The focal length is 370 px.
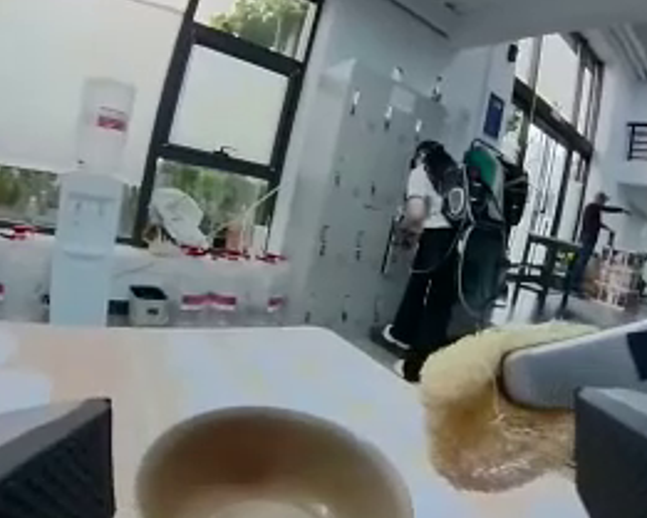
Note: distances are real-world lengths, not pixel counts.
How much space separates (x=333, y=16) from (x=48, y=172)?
2266mm

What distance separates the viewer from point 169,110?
91.21 inches

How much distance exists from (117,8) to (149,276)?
1.752m

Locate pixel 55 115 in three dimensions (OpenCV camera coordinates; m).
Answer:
(-1.695, -0.857, 1.997)

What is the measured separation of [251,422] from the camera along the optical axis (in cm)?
19.8

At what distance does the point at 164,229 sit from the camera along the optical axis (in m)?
2.349

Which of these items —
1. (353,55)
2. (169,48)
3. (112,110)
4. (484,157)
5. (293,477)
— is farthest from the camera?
(484,157)

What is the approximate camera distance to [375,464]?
179 mm

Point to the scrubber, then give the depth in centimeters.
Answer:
(484,412), 15.5 centimeters

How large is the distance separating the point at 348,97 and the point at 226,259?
1265 millimetres

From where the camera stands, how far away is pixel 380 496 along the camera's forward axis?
0.548 feet

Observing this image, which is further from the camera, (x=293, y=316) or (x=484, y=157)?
(x=484, y=157)

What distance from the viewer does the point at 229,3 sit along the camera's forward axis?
2330mm

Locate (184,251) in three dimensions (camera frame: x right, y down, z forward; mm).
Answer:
(-861, -39, 2273)

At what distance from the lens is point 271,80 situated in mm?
2640

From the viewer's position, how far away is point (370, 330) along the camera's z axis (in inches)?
108.03

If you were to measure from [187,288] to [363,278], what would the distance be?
45.41 inches

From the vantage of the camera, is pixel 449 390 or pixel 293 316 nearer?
pixel 449 390
